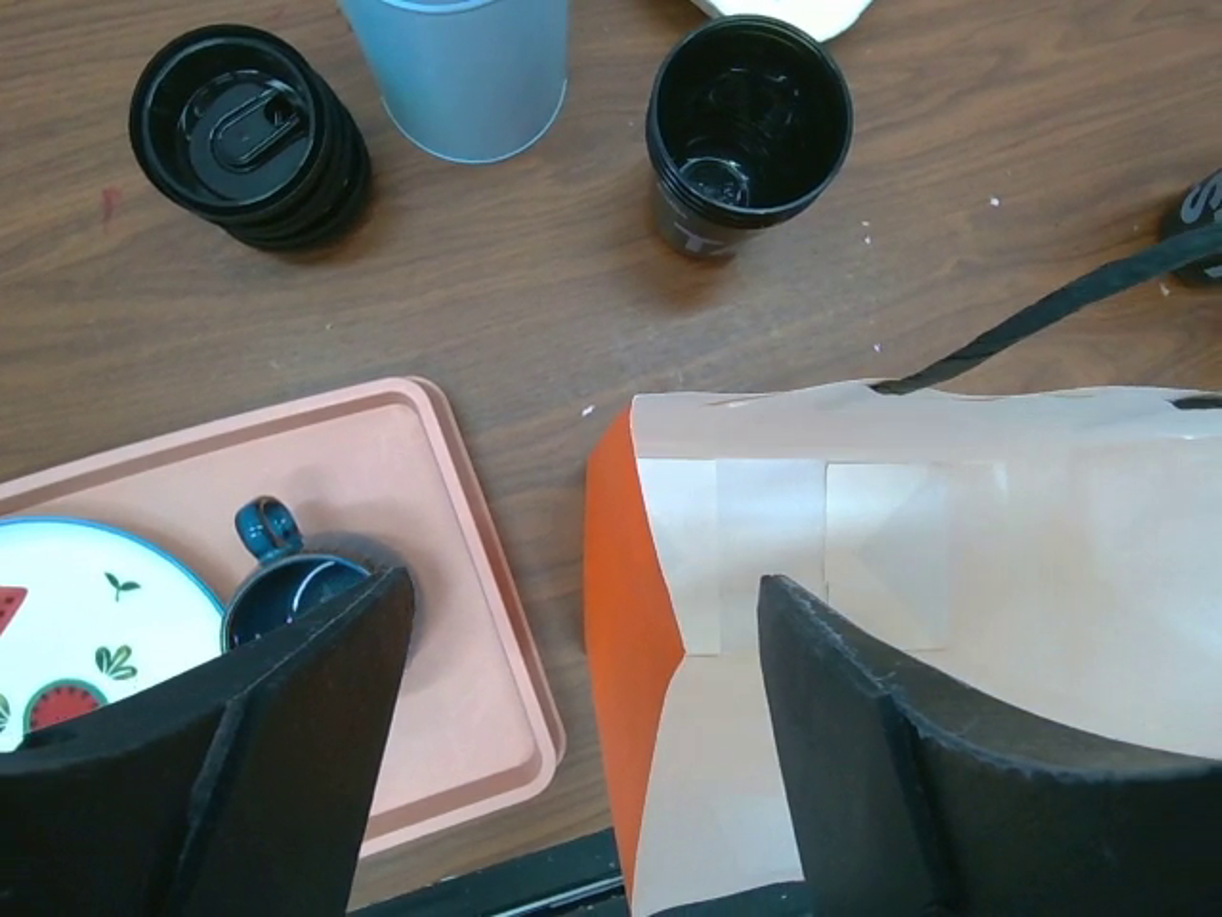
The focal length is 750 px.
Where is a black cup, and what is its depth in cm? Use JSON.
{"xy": [749, 128], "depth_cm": 38.8}
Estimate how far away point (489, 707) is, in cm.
39.5
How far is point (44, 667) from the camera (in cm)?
36.6
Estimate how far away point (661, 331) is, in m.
0.426
